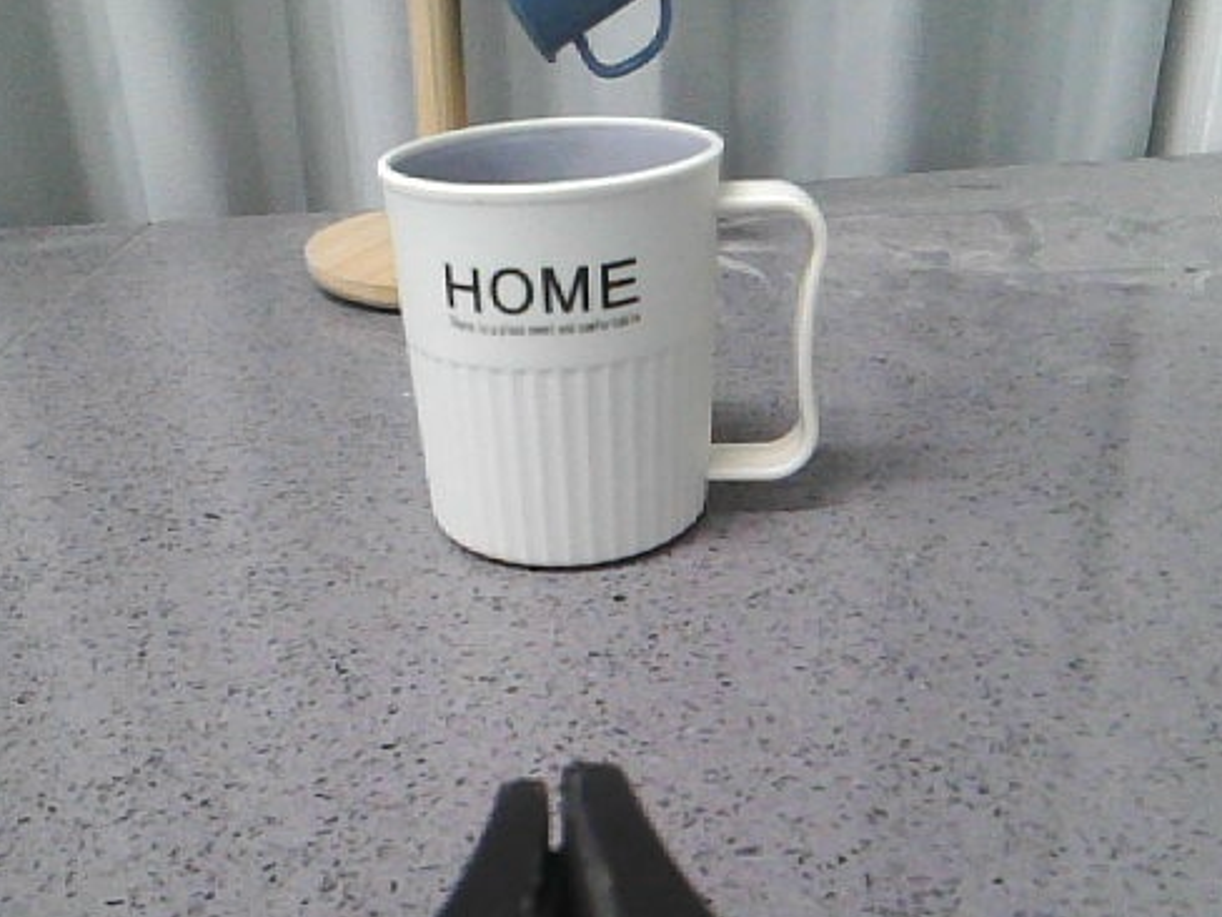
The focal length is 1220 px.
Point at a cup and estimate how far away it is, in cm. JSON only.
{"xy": [552, 236], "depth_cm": 25.4}
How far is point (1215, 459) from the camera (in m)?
0.336
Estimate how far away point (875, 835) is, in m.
0.216
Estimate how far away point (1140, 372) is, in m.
0.393
